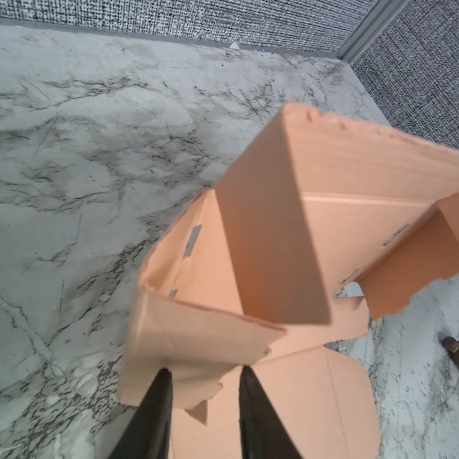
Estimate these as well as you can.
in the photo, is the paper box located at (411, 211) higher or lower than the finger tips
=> higher
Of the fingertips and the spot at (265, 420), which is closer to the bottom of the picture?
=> the spot at (265, 420)
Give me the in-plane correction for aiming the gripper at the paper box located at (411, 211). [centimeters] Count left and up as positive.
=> (-12.1, +3.2)
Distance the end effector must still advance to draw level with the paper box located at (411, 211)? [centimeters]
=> 7.5
